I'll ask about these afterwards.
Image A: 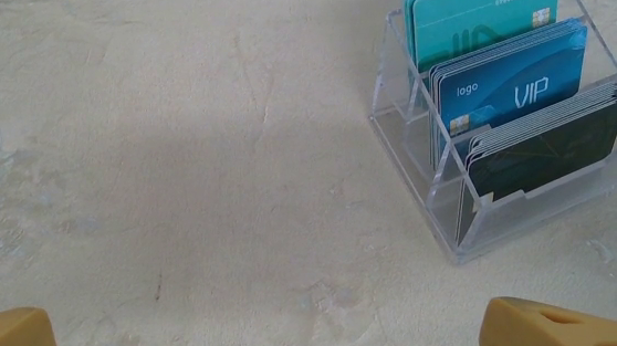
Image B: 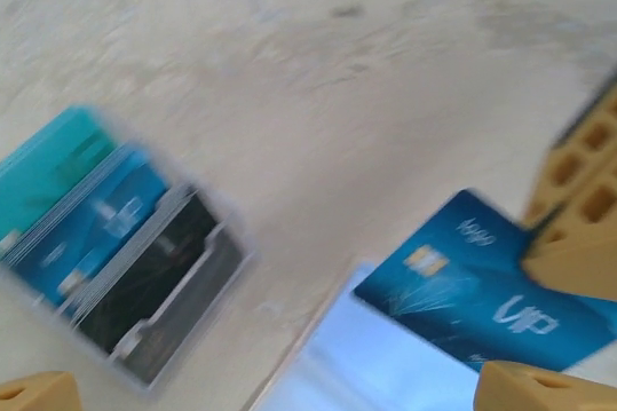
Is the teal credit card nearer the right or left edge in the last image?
left

